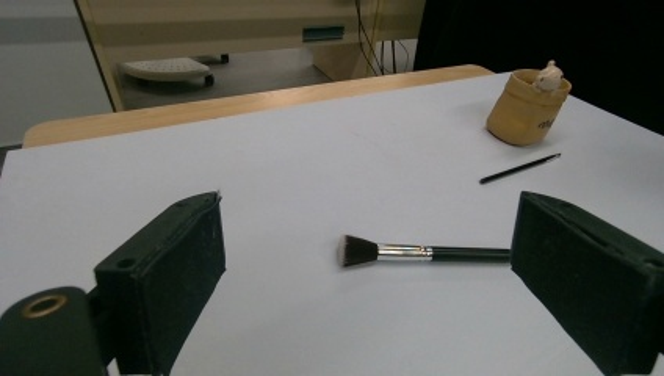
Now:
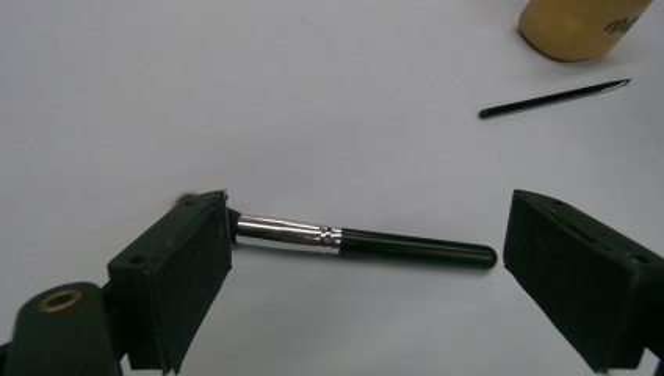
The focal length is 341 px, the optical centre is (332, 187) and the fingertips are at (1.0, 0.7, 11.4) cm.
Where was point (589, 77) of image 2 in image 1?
[537, 154]
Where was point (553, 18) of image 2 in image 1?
[506, 122]
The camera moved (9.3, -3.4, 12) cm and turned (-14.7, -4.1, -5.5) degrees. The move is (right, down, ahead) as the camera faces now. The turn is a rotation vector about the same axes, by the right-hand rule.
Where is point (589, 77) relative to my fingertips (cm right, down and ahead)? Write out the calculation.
Same point in image 1: (537, 154)
Lens distortion: small
With the camera's turn undone = (537, 154) rotated by (14.7, 4.1, 5.5) degrees = (591, 81)
Parallax in y = 81 - 77 = 4 px, too small to triangulate
Depth by eye ~ 27.0 cm
Right of the camera ~ 20.6 cm
Down from the camera ~ -8.8 cm
From the fingertips = (right, down, depth) - fingertips = (20.6, -8.8, 27.0) - (1.0, 0.7, 11.4) = (19.6, -9.5, 15.6) cm
Is that point where the fingertips would close? no
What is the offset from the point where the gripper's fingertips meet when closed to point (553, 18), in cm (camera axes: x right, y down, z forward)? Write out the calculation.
Same point in image 1: (506, 122)
Lens distortion: small
With the camera's turn undone = (506, 122) rotated by (14.7, 4.1, 5.5) degrees = (565, 41)
Parallax in y = 41 - 18 = 23 px
Pixels from centre = 41 - 187 = -146 px
Depth = (focal length * move down - pixels from centre * move ahead) / parallax = (341 * (-3.4) - (-146) * 12) / 23 = (-1159.4 - (-1752)) / 23 = 592.6 / 23 = 25.8 cm
Right of the camera ~ 16.9 cm
Down from the camera ~ -13.0 cm
From the fingertips = (right, down, depth) - fingertips = (16.9, -13.0, 25.8) - (1.0, 0.7, 11.4) = (15.9, -13.7, 14.4) cm
Is that point where the fingertips would close? no
